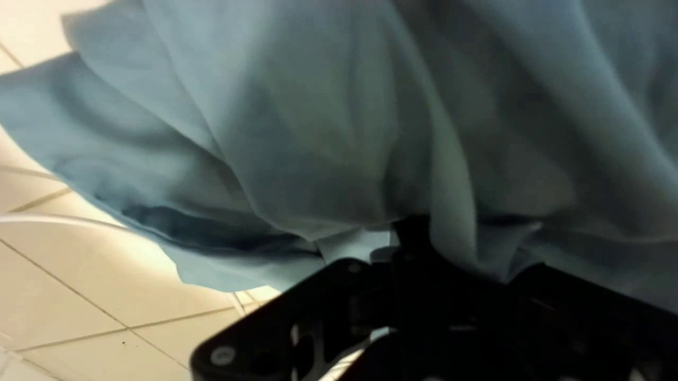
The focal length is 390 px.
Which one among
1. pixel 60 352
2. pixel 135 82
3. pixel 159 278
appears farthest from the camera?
pixel 60 352

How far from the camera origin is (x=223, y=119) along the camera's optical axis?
126 mm

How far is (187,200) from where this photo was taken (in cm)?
15.7

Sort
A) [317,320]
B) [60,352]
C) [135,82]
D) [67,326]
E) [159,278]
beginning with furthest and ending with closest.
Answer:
[60,352] → [67,326] → [159,278] → [135,82] → [317,320]

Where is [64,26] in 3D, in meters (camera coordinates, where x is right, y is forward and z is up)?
(-0.098, 0.139, 0.059)

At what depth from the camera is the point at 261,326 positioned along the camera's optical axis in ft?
0.309

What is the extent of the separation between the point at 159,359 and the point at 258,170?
246mm

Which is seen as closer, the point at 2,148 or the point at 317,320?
the point at 317,320

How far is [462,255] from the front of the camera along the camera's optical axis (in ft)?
0.394

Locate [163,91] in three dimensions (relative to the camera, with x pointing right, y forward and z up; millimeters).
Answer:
(-57, 125, 32)

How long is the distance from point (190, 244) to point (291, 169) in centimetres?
6.5

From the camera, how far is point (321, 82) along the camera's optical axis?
0.384 ft

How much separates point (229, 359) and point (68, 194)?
0.528ft

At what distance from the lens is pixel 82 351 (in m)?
0.308

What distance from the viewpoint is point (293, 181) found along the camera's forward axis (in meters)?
0.137

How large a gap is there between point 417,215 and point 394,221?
1.0 centimetres

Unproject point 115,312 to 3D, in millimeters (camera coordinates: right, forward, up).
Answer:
(-153, 264, -81)

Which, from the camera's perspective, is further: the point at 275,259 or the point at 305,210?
the point at 275,259

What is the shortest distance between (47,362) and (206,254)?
0.272 m

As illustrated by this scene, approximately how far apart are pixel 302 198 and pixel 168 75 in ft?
0.194

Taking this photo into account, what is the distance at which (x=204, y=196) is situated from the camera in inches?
6.15

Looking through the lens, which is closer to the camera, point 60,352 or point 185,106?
point 185,106

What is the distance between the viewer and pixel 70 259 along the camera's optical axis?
0.755ft
